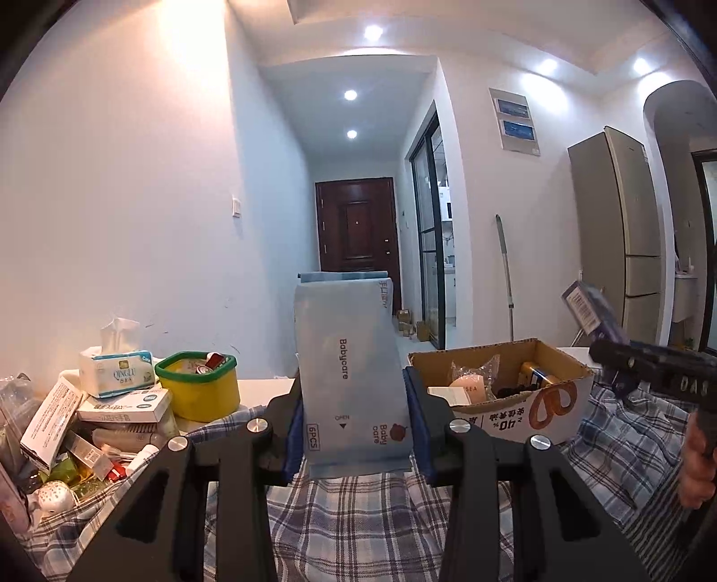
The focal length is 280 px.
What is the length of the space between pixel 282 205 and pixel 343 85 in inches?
46.12

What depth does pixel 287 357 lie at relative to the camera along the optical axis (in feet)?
6.648

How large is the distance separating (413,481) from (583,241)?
2.065 metres

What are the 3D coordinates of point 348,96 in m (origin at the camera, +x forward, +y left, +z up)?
(1.958, 0.090, 1.834)

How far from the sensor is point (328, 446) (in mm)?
90

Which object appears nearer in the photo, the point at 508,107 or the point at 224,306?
the point at 224,306

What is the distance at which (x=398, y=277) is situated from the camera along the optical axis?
4218mm

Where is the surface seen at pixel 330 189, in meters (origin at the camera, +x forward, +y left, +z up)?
(4.039, 0.437, 1.769)

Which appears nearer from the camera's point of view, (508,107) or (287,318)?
(508,107)

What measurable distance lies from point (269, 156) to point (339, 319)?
2052mm

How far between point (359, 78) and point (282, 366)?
2301 millimetres

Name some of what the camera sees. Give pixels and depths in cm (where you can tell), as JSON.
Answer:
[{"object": "tissue pack", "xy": [117, 372]}, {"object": "purple box", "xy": [587, 309], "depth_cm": 14.7}, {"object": "grey-blue Babycare pack", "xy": [350, 358], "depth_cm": 10.0}, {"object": "open cardboard box", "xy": [516, 403], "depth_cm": 22.8}]

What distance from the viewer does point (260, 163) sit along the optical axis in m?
1.547

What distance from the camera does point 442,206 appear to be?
2378 millimetres

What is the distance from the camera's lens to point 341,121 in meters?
2.490

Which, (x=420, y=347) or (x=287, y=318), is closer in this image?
(x=287, y=318)

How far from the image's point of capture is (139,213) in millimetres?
550

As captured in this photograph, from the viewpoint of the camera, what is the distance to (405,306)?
13.401 ft
